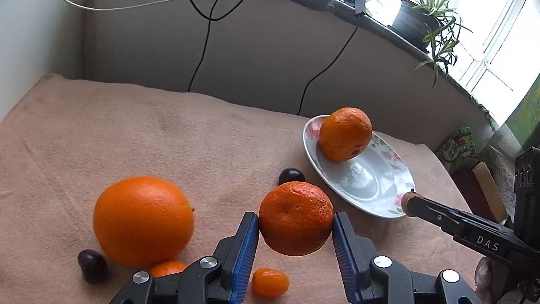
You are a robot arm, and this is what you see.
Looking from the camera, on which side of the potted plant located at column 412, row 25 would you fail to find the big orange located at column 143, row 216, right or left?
Right.

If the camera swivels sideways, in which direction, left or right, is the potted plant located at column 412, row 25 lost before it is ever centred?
Left.

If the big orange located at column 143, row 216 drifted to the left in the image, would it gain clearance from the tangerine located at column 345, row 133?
Yes.

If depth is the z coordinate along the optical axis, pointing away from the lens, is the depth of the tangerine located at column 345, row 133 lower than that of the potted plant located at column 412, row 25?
Yes.

